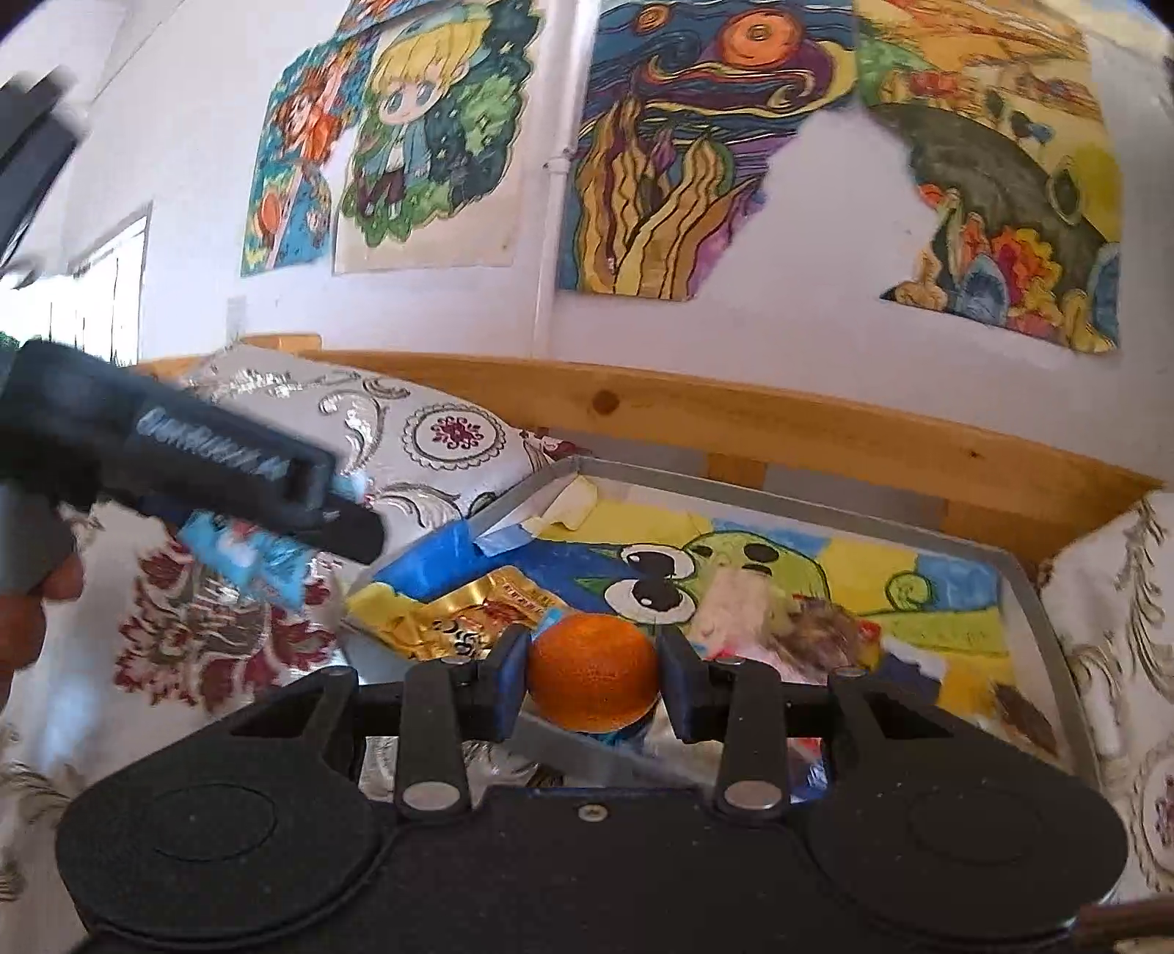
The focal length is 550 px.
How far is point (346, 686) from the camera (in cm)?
8.2
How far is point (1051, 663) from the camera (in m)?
0.212
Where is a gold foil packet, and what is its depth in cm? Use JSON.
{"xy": [467, 621], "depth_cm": 27.1}
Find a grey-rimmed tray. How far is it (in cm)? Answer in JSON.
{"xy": [1041, 671], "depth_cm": 21.8}
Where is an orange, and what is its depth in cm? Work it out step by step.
Location: (593, 667)
Edge pixels: (592, 614), (592, 732)
Apparent span = 732 - 614 = 118 px
Actual span ~ 2.9 cm
Depth = focal length * actual span / apparent span = 550 * 2.9 / 118 = 13.5 cm
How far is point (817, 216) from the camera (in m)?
0.391
